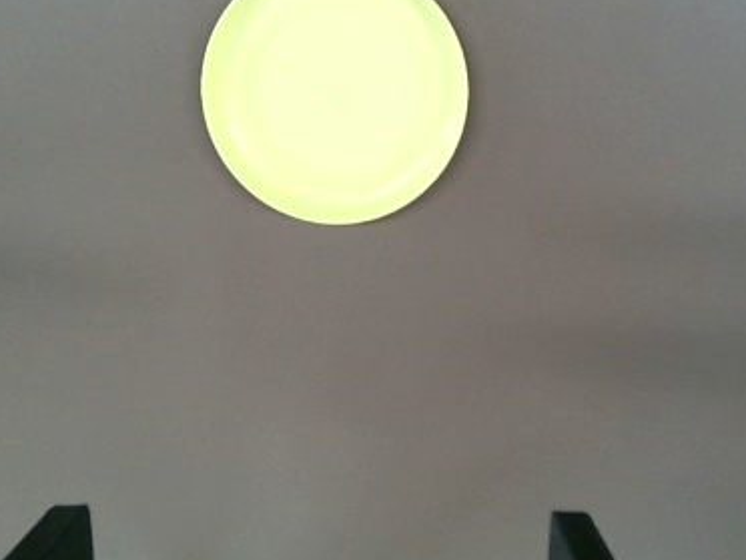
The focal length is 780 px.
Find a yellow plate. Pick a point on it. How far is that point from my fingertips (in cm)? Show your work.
Where the fingertips would meet: at (329, 530), depth: about 16.4 cm
Yellow plate: at (331, 73), depth: about 54.7 cm
Ahead = object depth - fingertip depth = 54.7 - 16.4 = 38.3 cm
Right of the fingertips: about -2.3 cm
Down from the fingertips: about -18.3 cm
Total distance = sqrt(ahead^2 + right^2 + down^2) = sqrt(38.3^2 + (-2.3)^2 + (-18.3)^2) = 42.5 cm
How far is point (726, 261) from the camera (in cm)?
57.8
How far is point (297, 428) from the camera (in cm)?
63.5
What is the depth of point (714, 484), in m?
0.635
